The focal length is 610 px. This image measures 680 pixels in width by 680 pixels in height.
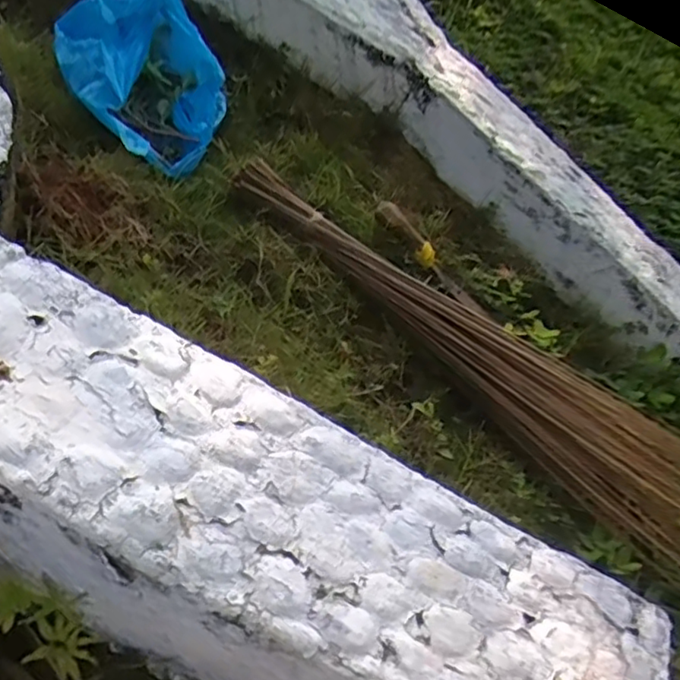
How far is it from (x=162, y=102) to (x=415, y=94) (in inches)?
14.56

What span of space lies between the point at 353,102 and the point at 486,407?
1.597 feet

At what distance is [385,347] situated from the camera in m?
0.67

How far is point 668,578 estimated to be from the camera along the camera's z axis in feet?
2.22

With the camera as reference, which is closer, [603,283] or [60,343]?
[60,343]

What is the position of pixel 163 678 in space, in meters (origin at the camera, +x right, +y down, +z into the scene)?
(-0.122, 0.233, 0.421)

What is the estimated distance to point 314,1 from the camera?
0.79m

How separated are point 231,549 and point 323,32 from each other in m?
0.71

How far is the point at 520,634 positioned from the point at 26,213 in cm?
50.7

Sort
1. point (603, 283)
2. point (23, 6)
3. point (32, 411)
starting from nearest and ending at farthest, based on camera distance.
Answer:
point (32, 411), point (23, 6), point (603, 283)

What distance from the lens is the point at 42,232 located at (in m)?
0.51

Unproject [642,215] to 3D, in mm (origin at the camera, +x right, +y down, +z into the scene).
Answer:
(640, -264, 1291)

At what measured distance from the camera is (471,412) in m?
0.69

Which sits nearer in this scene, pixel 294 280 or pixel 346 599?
pixel 346 599

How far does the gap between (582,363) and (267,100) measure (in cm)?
58.2

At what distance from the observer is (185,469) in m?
0.38

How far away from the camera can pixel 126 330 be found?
41.1 cm

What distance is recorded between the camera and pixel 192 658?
40.0cm

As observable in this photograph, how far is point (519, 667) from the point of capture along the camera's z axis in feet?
1.32

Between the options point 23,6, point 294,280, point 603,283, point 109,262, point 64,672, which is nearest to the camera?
point 64,672

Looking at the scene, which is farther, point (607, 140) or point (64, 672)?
point (607, 140)

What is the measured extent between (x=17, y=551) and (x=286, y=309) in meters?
0.33

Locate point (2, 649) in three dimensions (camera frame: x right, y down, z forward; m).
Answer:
(-0.229, 0.209, 0.412)
